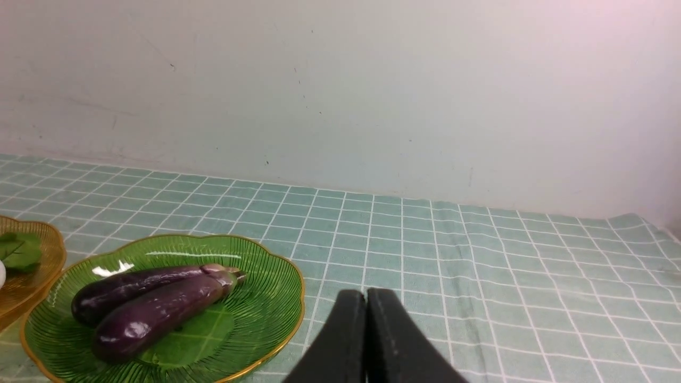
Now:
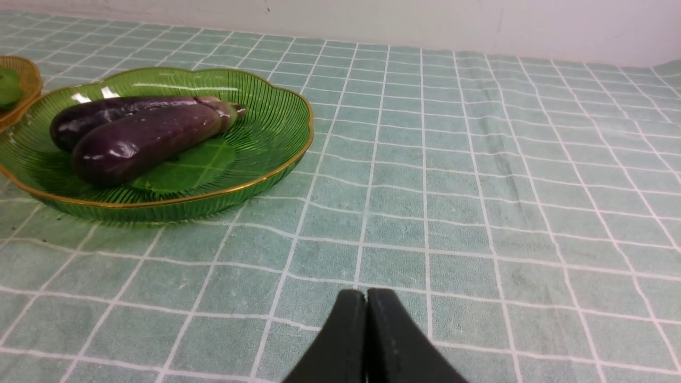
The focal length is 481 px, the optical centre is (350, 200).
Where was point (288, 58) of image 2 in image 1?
[283, 209]
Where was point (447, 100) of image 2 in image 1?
[424, 257]
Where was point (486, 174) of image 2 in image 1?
[457, 342]
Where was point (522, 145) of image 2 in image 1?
[490, 309]
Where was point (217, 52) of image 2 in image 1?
[220, 204]
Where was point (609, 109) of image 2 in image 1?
[568, 267]
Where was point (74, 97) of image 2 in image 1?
[95, 269]
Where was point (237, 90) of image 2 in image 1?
[238, 257]
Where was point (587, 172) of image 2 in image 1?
[547, 339]
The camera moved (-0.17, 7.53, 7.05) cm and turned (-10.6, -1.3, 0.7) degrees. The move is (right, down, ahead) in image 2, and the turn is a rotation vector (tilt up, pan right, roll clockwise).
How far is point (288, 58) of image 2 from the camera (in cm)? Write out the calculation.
Match in image 1: (283, 209)
Lens distortion: small
With the camera's turn undone = (283, 209) rotated by (10.6, 1.3, -0.7) degrees = (293, 120)
Shift in y = 120 - 58 = 62 px
Pixels from centre = 120 - 200 = -80 px
Depth = (focal length × move down - pixels from centre × move ahead) / shift = (481 × 7.53 - (-80) × 7.05) / 62 = (3621.93 - (-564)) / 62 = 4185.93 / 62 = 67.5 cm
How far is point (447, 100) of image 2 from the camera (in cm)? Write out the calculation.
Match in image 1: (424, 257)
Lens distortion: small
With the camera's turn undone = (424, 257) rotated by (10.6, 1.3, -0.7) degrees = (435, 167)
Shift in y = 167 - 100 = 67 px
Pixels from centre = 167 - 200 = -33 px
Depth = (focal length × move down - pixels from centre × move ahead) / shift = (481 × 7.53 - (-33) × 7.05) / 67 = (3621.93 - (-232.65)) / 67 = 3854.58 / 67 = 57.5 cm
